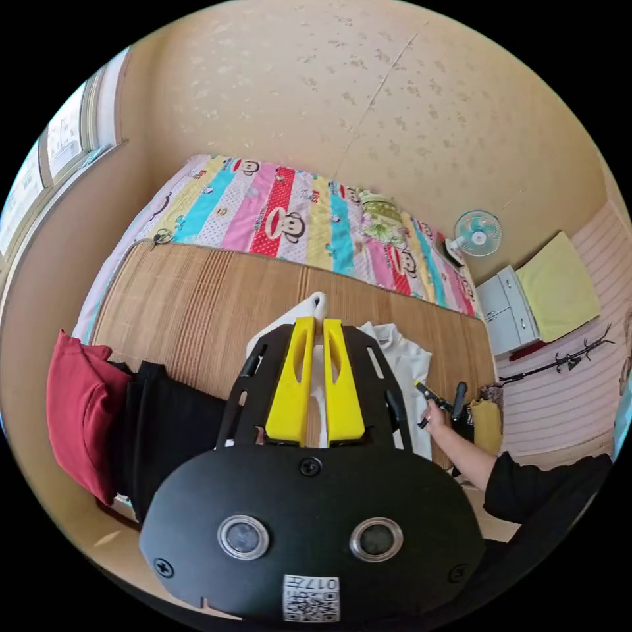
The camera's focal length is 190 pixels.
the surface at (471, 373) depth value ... 69.1 cm
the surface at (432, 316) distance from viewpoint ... 71.2 cm
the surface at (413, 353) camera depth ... 59.3 cm
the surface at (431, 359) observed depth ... 62.6 cm
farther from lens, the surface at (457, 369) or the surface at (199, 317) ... the surface at (457, 369)
